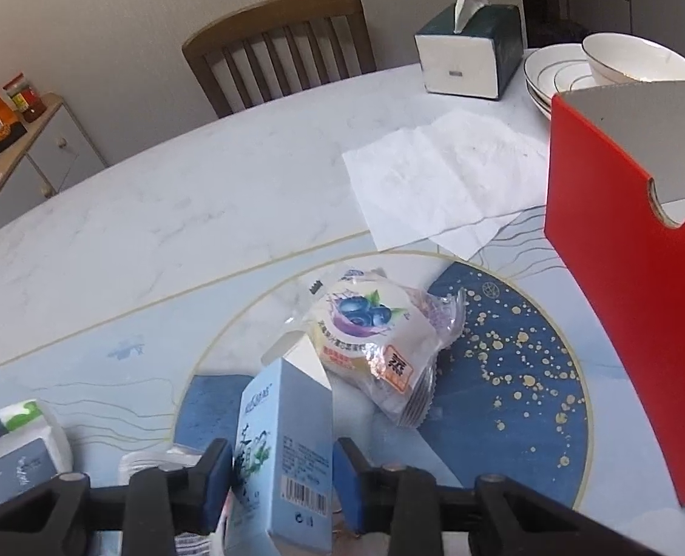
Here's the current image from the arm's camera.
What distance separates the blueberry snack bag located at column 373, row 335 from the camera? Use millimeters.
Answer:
Around 221 millimeters.
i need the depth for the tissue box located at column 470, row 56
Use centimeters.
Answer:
Its depth is about 41.4 centimeters.
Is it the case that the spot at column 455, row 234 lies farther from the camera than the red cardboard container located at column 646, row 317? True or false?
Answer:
true
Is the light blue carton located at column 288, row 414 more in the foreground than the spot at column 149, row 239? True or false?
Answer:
true
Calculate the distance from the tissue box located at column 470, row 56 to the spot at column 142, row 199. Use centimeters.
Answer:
roughly 38.6 centimeters
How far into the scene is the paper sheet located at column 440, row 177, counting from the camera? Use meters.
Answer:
It's about 0.360 meters away.
